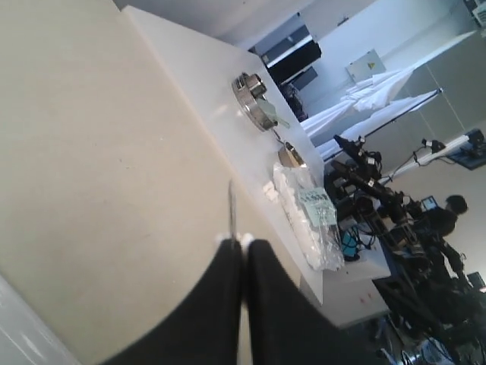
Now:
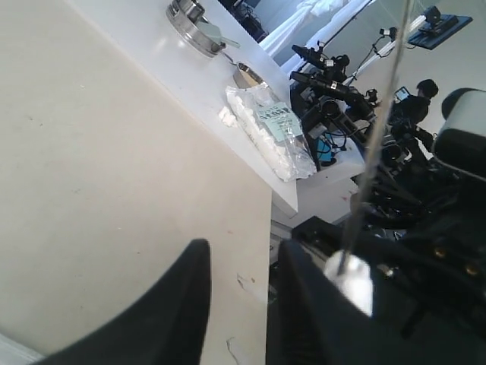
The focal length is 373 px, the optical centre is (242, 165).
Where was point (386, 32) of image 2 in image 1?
[429, 143]
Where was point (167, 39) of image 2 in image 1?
[228, 106]
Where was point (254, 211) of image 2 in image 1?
hidden
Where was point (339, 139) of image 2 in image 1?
[366, 236]
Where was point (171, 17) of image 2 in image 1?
[236, 90]
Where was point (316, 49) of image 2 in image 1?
[356, 144]
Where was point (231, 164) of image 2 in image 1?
[268, 239]
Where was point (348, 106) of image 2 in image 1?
[380, 205]
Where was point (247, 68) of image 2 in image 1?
[292, 147]
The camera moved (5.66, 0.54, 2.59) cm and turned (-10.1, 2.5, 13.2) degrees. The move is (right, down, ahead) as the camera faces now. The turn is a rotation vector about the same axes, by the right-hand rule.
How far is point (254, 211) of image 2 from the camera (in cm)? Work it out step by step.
Same point in image 1: hidden, so can't triangulate
Depth by eye ≈ 65.7 cm
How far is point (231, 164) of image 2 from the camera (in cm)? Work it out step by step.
Same point in image 1: (268, 239)
Lens distortion: small
Corrected for the turn = (268, 239) rotated by (10.1, -2.5, -13.2) degrees = (260, 167)
Parallax in x = 260 - 231 = 29 px
Pixels from centre = 260 - 242 = 18 px
Depth = (focal length × move right - pixels from centre × move ahead) / parallax = (373 × 5.66 - 18 × 2.59) / 29 = (2111.18 - 46.62) / 29 = 2064.56 / 29 = 71.2 cm
